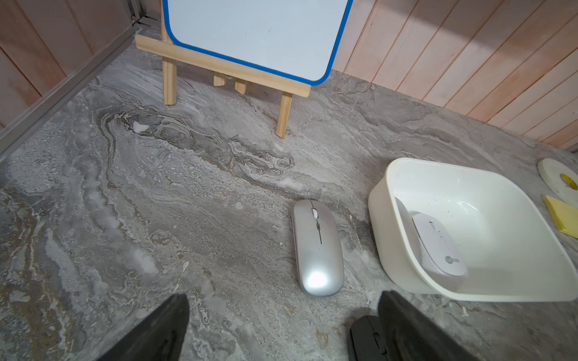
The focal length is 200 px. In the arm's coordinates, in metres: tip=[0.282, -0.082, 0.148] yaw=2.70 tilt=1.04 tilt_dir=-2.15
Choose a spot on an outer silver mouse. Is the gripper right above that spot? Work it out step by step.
Outer silver mouse: at (318, 245)
Where the gripper would land: (254, 310)
Gap right in the picture ≈ 0.065 m
Gap up in the picture ≈ 0.059 m
Picture right, in the arm's axes = (cos(yaw), sin(yaw)) = (cos(2.70), sin(2.70)) = (-0.904, 0.427)
Picture up, in the arm's axes = (-sin(yaw), cos(yaw)) = (-0.427, -0.904)
Move = gap right × picture right + gap up × picture up = 0.065 × (-0.904, 0.427) + 0.059 × (-0.427, -0.904) = (-0.084, -0.026) m
Target = tip + move = (0.282, -0.082) + (-0.084, -0.026) = (0.198, -0.108) m
Distance to move = √((-0.084)² + (-0.026)²) = 0.088 m
Lined up (within 0.02 m)? 0.088 ≥ 0.02, so no
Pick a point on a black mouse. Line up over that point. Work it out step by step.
Black mouse: at (366, 340)
Where the gripper would land: (254, 310)
Gap right in the picture ≈ 0.110 m
Gap up in the picture ≈ -0.024 m
Picture right, in the arm's axes = (cos(yaw), sin(yaw)) = (cos(2.70), sin(2.70)) = (-0.904, 0.427)
Picture up, in the arm's axes = (-sin(yaw), cos(yaw)) = (-0.427, -0.904)
Move = gap right × picture right + gap up × picture up = 0.110 × (-0.904, 0.427) + (-0.024) × (-0.427, -0.904) = (-0.089, 0.069) m
Target = tip + move = (0.282, -0.082) + (-0.089, 0.069) = (0.193, -0.013) m
Distance to move = √((-0.089)² + 0.069²) = 0.113 m
Lined up before moving (within 0.02 m)? 0.113 ≥ 0.02, so no
